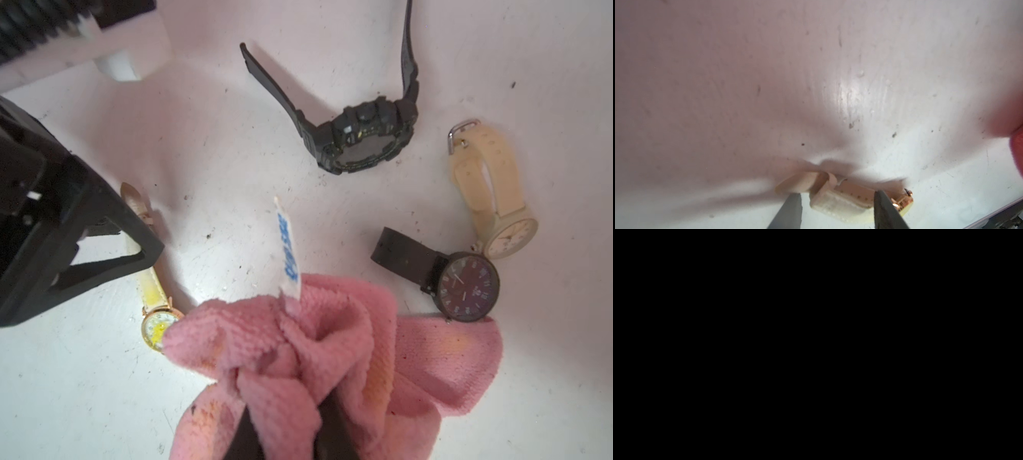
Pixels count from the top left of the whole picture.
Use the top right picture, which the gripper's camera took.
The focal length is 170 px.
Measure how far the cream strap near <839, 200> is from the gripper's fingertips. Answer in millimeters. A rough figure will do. 4 millimeters
